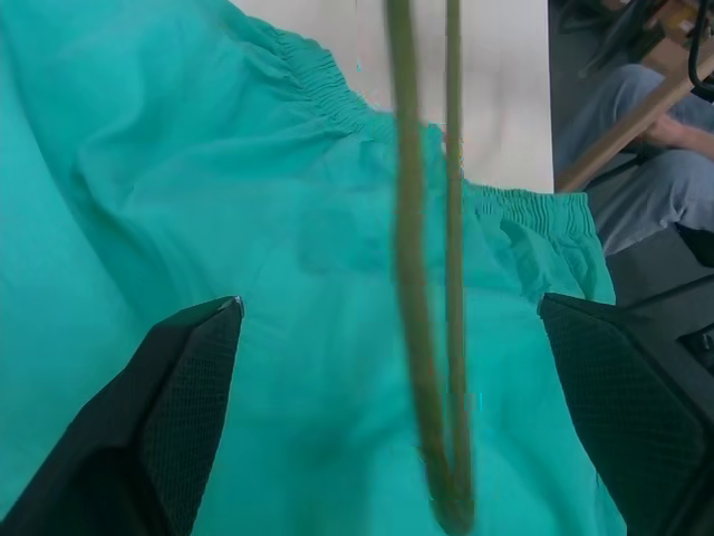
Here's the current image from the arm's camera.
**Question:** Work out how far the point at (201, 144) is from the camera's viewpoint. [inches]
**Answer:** 7.5 inches

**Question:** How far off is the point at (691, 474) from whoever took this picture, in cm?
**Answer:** 5.9 centimetres

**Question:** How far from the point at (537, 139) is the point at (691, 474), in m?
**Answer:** 0.329 metres

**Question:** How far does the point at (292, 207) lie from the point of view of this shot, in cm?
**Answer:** 17.7 centimetres

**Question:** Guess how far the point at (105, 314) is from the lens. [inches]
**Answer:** 5.5 inches

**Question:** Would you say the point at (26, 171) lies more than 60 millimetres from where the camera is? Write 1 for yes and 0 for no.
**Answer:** 1

